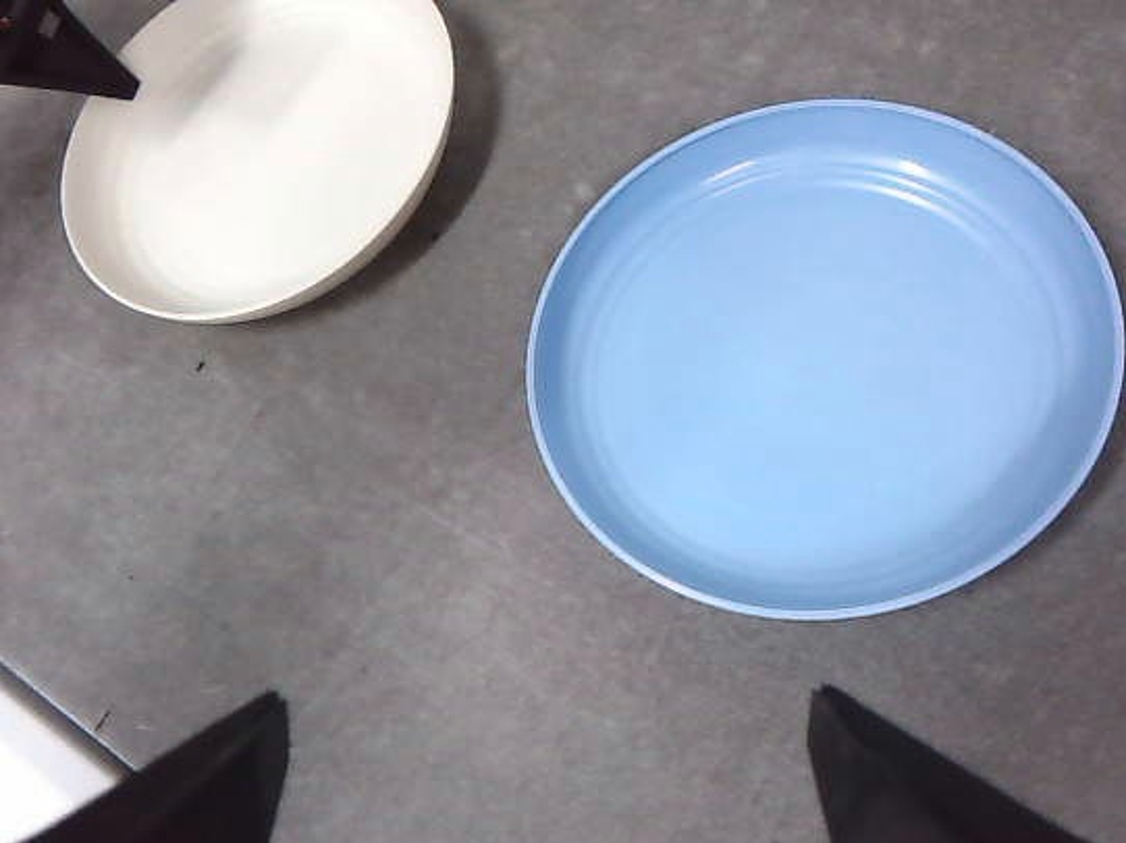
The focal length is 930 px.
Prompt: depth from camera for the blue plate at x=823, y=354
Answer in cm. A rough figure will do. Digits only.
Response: 35

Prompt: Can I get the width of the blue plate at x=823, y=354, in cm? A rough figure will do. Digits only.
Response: 20

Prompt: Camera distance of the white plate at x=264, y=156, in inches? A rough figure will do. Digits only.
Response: 17

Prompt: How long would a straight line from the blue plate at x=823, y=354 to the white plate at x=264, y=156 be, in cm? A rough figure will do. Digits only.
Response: 28

